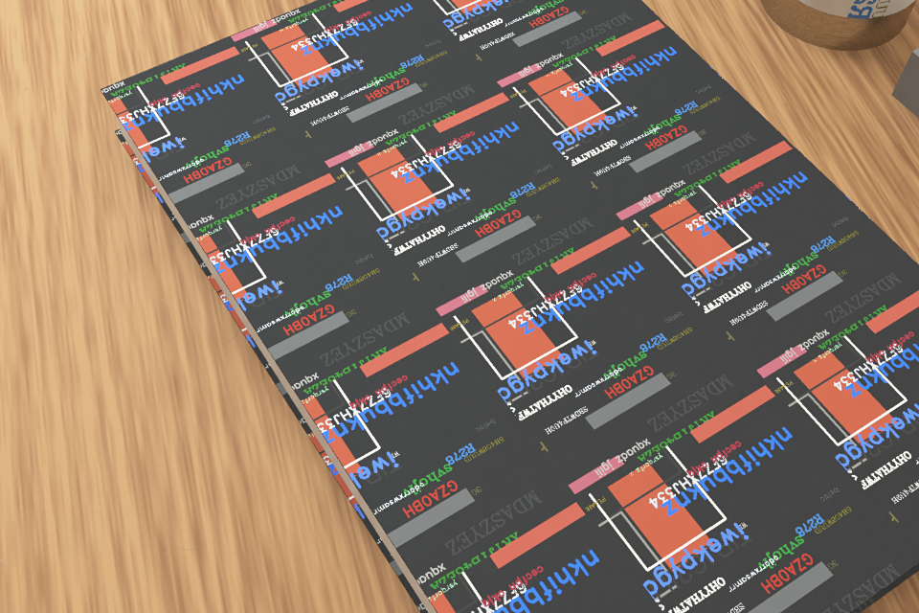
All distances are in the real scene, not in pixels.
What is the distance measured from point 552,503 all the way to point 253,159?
0.454 feet

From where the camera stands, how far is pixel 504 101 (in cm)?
35.5

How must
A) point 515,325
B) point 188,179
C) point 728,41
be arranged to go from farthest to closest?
point 728,41, point 188,179, point 515,325

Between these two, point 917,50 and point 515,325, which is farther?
point 917,50

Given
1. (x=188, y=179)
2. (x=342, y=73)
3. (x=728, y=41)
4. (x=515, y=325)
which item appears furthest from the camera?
(x=728, y=41)

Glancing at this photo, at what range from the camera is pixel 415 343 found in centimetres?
30.6

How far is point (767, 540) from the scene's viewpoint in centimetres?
27.8

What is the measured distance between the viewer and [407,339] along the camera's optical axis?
307 mm

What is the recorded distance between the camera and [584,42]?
37.0cm

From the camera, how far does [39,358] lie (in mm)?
325

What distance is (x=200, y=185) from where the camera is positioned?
335mm

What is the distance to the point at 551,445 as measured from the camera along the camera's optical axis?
29.0cm

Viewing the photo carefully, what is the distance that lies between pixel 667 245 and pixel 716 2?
13.0cm

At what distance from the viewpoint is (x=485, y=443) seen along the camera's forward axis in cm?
29.0

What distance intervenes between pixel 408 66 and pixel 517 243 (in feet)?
0.252

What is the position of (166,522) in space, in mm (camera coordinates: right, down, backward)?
(-77, 57, -298)

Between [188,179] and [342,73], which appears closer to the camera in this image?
[188,179]

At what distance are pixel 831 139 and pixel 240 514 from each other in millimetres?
225

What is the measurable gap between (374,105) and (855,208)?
5.81 inches

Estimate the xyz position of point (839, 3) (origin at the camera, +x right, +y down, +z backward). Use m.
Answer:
(0.128, -0.102, -0.383)

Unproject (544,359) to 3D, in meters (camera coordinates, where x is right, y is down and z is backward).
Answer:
(0.023, 0.014, -0.304)

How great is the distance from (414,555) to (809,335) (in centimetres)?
12.3

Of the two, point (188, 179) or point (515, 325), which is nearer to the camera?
point (515, 325)
